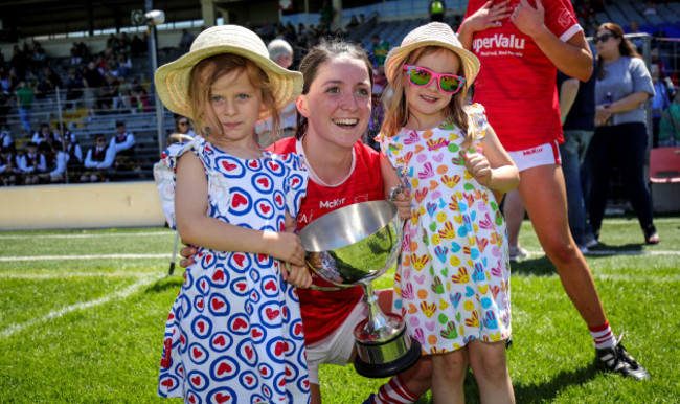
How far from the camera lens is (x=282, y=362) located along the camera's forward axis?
1.78 metres

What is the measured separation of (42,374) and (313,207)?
189cm

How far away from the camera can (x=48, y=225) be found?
11070mm

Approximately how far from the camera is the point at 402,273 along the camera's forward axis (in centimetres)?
216

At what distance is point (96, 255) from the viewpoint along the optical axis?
707 cm

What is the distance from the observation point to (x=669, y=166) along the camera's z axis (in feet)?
25.2

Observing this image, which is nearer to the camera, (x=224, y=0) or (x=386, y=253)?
(x=386, y=253)

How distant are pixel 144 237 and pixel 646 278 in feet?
23.9

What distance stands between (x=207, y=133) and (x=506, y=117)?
143 cm

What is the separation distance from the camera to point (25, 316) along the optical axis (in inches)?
159

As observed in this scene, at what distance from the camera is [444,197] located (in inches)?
82.4

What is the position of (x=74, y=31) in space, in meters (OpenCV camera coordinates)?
(-16.22, -10.40, 33.25)

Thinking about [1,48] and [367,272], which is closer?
[367,272]

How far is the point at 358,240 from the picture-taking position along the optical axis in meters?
1.74

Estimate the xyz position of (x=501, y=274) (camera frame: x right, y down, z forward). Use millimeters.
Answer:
(611, 275, 2057)

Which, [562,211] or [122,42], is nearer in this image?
[562,211]

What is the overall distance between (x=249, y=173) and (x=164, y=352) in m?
0.69

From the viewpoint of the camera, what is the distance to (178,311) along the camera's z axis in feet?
6.15

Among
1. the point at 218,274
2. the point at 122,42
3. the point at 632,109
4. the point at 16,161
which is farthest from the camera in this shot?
the point at 122,42

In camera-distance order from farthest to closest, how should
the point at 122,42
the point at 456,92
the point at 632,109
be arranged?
1. the point at 122,42
2. the point at 632,109
3. the point at 456,92

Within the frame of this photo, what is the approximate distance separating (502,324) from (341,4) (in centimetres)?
2644

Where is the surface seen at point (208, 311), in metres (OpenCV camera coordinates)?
(-0.43, 0.36, 1.79)

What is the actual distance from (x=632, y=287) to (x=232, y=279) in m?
3.25
